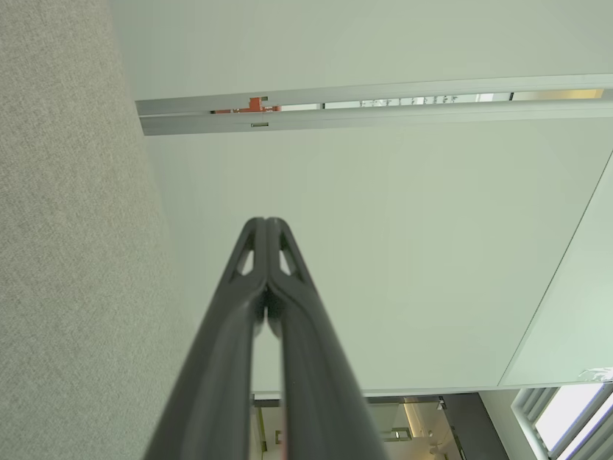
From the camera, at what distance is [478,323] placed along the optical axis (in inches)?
43.19

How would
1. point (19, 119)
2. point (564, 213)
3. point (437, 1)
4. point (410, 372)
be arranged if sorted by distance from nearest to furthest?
point (19, 119), point (437, 1), point (564, 213), point (410, 372)

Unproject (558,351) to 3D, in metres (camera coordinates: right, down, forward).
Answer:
(0.739, 0.357, 1.166)

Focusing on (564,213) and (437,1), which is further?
(564,213)

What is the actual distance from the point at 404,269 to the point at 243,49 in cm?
65.0

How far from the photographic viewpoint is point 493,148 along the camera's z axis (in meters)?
0.783

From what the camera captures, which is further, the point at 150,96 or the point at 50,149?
the point at 150,96

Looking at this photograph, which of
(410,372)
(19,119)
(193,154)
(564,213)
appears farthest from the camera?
(410,372)

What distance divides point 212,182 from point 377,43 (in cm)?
43.1

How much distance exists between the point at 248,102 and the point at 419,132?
35.0 cm

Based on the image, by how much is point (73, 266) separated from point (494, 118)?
76.9cm

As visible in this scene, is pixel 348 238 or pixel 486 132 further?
pixel 348 238

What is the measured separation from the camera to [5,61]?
16.7cm

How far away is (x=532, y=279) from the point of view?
1.000 m

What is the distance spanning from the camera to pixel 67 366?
0.728 feet

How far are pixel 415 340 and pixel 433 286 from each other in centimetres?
21.5

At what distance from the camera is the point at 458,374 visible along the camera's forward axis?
123.6 cm

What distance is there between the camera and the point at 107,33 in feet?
0.928

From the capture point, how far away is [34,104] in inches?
7.52

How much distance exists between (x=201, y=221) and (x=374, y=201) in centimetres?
40.9

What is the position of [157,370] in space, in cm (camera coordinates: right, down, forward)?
(-16.3, 15.5, 38.0)

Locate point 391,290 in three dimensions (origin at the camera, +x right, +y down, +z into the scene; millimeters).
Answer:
(221, 159, 1006)

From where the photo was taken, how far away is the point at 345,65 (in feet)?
2.201
